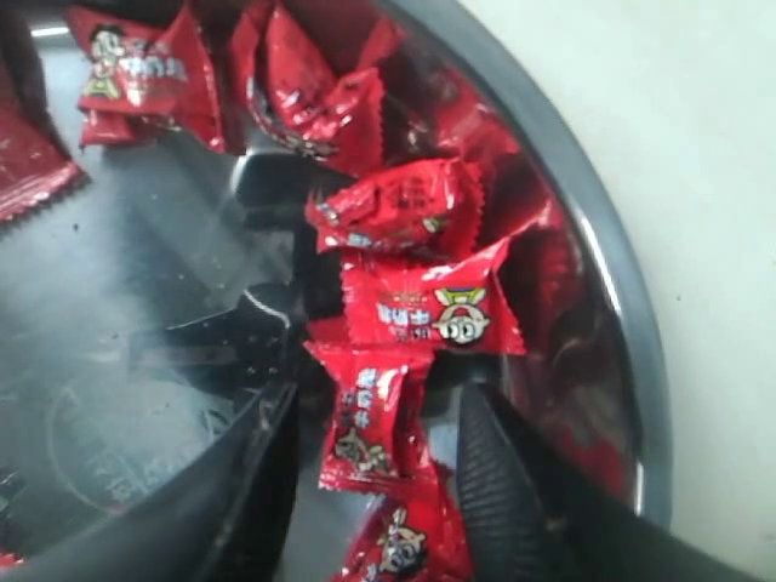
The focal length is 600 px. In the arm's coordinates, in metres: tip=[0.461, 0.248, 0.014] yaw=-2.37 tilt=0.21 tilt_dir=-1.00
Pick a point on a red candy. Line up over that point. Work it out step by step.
Red candy: pixel (443, 306)
Where the gripper would land: (381, 409)
Offset right in the picture ≈ 0.013 m
Offset up in the picture ≈ 0.022 m
Picture right, in the arm's axes = (cos(yaw), sin(yaw)) = (cos(-2.37), sin(-2.37)) = (-0.717, -0.697)
Picture up, in the arm's axes = (-sin(yaw), cos(yaw)) = (0.697, -0.717)
Move = offset right × picture right + offset up × picture up = 0.013 × (-0.717, -0.697) + 0.022 × (0.697, -0.717) = (0.006, -0.025) m
New position = tip + move = (0.461, 0.248) + (0.006, -0.025) = (0.467, 0.223) m
Length of the move = √(0.006² + (-0.025)²) = 0.026 m
Lined up before the move (within 0.02 m)? 0.026 ≥ 0.02, so no
